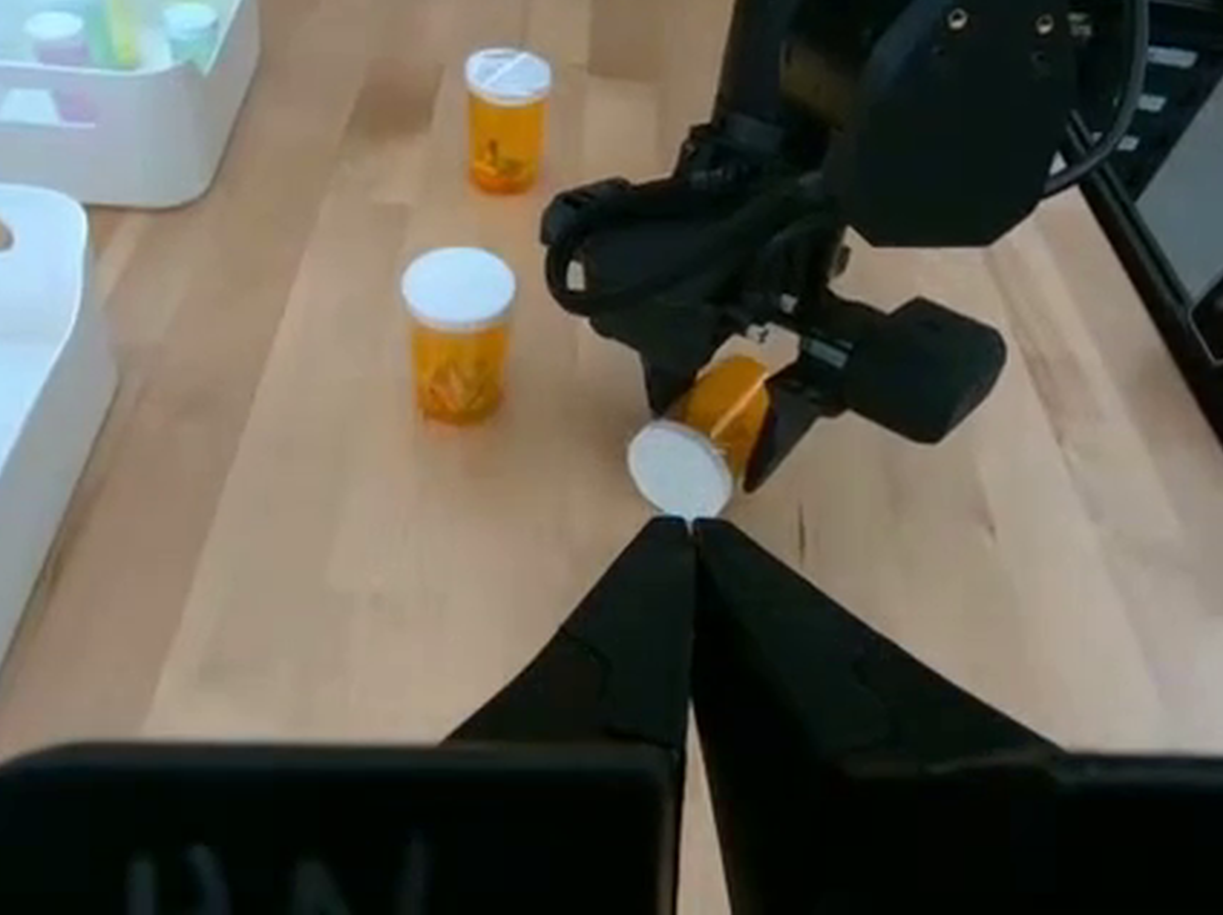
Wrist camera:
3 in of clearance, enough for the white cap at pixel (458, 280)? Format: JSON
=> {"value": true}
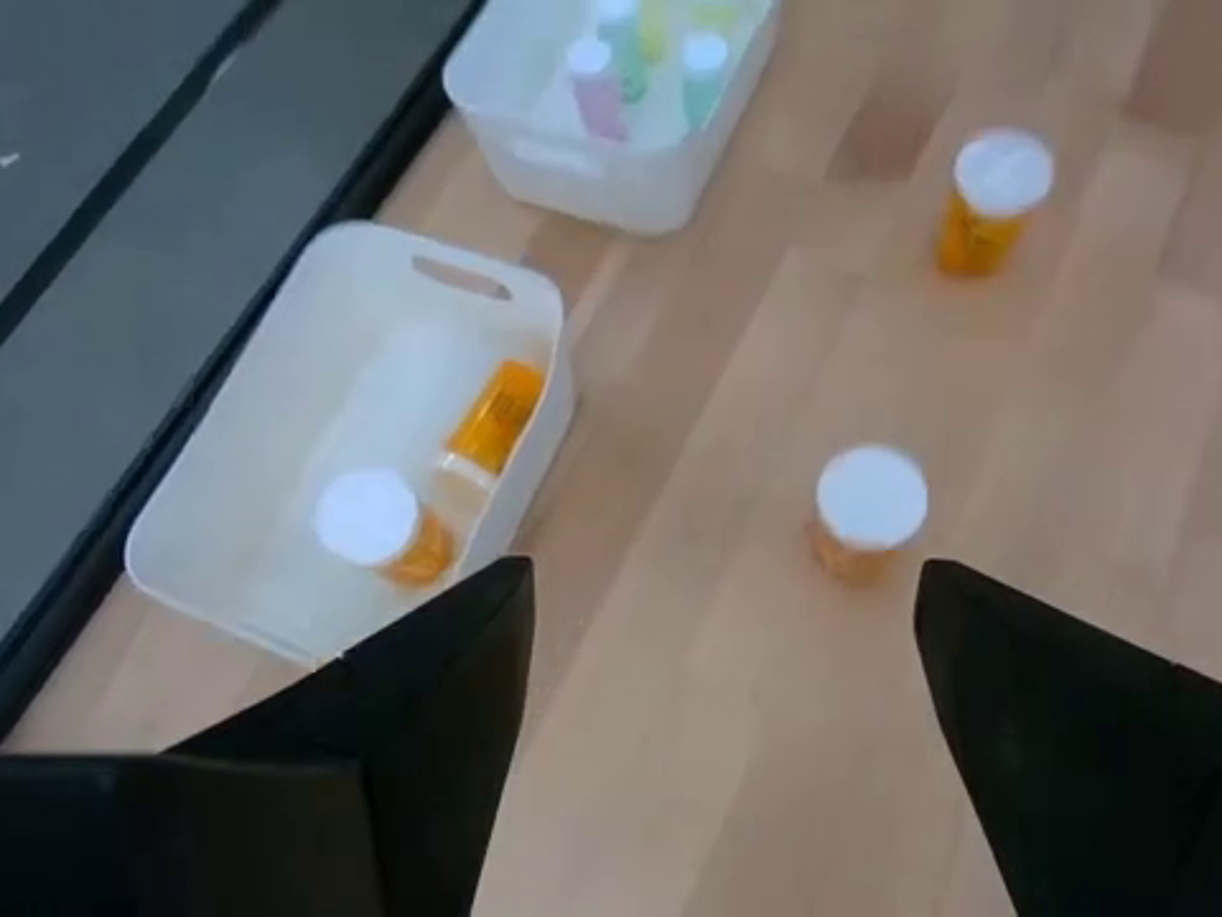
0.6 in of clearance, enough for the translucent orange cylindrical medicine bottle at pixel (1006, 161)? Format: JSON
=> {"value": false}
